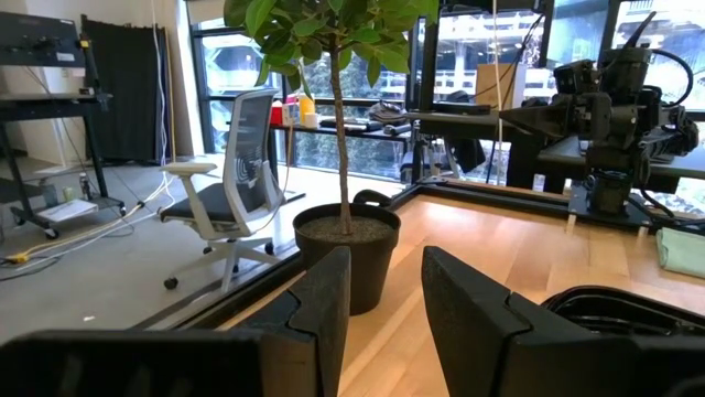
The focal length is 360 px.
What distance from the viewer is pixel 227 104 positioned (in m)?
4.251

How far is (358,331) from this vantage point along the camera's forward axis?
37.0 cm

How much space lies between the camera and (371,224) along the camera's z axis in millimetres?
428

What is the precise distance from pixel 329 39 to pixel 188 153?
14.734 feet

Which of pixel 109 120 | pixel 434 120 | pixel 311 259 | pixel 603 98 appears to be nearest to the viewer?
pixel 311 259

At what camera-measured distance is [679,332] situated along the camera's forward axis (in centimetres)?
31.6

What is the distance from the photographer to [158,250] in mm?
2321

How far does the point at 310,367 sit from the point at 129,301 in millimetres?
2129

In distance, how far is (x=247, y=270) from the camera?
2.046 meters

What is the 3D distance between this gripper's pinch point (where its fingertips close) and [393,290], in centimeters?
34.7

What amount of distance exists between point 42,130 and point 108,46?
1.126 meters

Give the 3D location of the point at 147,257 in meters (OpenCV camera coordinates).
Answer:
(-1.318, 0.349, 2.239)

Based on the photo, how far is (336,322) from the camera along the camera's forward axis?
3.23 inches

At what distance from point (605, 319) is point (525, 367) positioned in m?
0.376

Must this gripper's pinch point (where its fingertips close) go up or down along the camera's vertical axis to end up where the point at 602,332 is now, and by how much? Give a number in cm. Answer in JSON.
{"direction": "down", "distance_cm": 10.8}

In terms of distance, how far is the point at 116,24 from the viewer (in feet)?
12.516

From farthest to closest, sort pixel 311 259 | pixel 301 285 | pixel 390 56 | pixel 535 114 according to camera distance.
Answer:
1. pixel 535 114
2. pixel 311 259
3. pixel 390 56
4. pixel 301 285

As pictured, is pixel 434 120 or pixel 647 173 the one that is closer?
pixel 647 173

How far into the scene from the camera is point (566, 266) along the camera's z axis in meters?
0.501

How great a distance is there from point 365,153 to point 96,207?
7.624 feet

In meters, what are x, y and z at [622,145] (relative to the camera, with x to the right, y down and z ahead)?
(0.438, -0.094, 0.578)

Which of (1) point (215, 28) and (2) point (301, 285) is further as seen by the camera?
(1) point (215, 28)

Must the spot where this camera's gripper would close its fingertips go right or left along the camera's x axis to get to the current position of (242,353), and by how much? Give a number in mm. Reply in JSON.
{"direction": "left", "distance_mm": 21}

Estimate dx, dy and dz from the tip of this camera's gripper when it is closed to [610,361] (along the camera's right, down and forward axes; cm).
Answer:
(1.7, -0.2, -7.2)

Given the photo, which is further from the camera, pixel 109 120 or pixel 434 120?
pixel 109 120

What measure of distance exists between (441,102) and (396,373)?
3.650 ft

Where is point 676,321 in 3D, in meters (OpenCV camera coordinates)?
(0.291, 0.108, 0.320)
